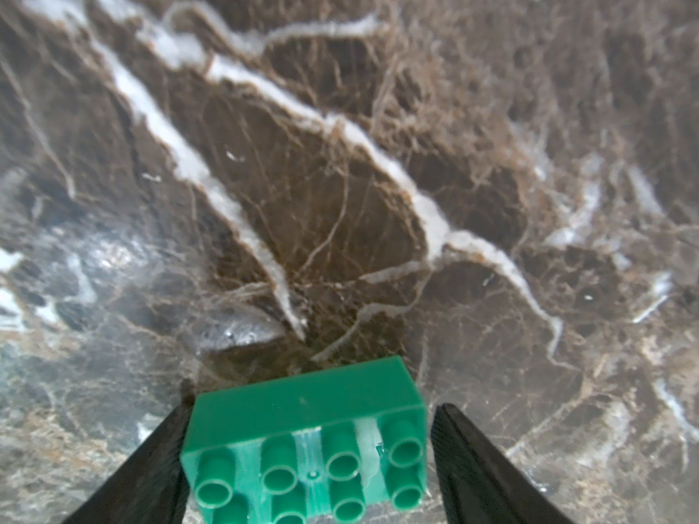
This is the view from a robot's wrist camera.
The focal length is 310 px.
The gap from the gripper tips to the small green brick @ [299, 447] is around 18 mm.
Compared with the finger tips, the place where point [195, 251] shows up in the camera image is higher.
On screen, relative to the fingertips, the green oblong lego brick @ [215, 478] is lower.
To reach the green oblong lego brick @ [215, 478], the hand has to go left.
